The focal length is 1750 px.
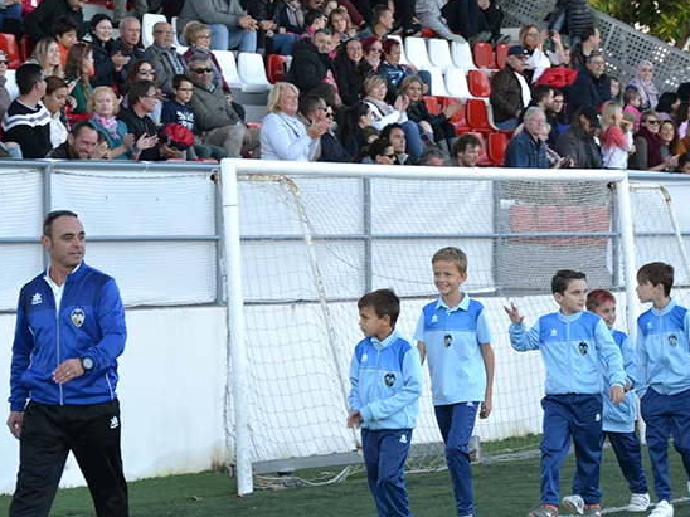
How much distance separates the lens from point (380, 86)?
1530 centimetres

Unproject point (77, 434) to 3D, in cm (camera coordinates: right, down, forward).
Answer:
(-118, 78, 781)

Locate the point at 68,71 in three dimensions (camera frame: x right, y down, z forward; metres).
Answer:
(-2.11, -1.44, 13.43)

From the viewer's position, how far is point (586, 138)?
1620 cm

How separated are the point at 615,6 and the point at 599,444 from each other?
18.9m

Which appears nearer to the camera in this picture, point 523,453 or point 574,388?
point 574,388

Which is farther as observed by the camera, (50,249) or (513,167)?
(513,167)

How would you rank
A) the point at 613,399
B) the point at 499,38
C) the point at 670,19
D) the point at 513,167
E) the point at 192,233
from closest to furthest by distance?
the point at 613,399 < the point at 192,233 < the point at 513,167 < the point at 499,38 < the point at 670,19

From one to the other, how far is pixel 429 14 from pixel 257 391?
7912mm

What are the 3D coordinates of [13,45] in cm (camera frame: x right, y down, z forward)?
(-278, -178, 1473)

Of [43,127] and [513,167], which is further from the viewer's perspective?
[513,167]

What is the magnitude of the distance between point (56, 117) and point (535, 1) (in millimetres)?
10102

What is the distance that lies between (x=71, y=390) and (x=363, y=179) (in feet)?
19.2

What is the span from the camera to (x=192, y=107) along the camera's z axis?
1434 centimetres

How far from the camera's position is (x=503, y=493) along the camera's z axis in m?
11.3

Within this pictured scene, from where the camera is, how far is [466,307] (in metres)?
9.41

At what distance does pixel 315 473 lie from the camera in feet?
40.3

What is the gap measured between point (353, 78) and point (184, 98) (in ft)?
7.57

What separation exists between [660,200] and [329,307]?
385cm

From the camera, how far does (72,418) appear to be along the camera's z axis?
7.77 meters

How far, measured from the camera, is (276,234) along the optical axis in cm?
1270

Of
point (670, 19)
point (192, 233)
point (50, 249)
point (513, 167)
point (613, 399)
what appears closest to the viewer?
point (50, 249)

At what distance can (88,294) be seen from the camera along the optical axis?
7.77m
